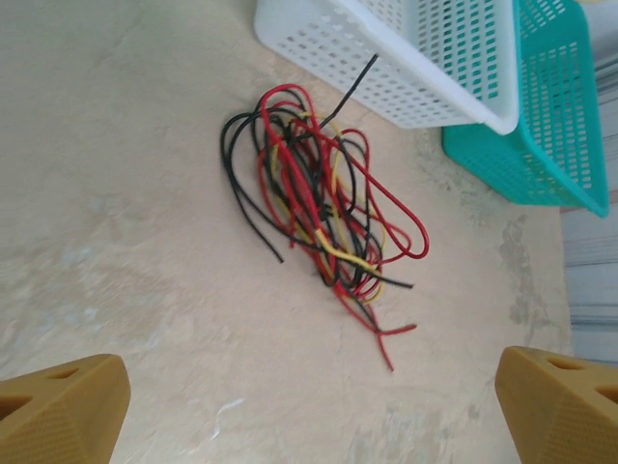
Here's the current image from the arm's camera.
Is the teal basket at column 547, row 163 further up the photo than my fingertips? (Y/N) Y.
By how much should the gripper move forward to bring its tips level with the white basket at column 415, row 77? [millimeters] That'd be 224 mm.
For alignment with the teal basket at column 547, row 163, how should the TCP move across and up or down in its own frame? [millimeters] Aligning the claw with the teal basket at column 547, row 163 in the gripper's own frame takes 241 mm to the right and 33 mm down.
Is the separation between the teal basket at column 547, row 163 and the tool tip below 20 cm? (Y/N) N
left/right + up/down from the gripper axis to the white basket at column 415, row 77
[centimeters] It's 7.8 cm to the right and 5.2 cm up in the gripper's frame.
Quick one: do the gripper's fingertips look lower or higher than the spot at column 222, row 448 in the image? In the image, the gripper's fingertips appear higher than the spot at column 222, row 448.
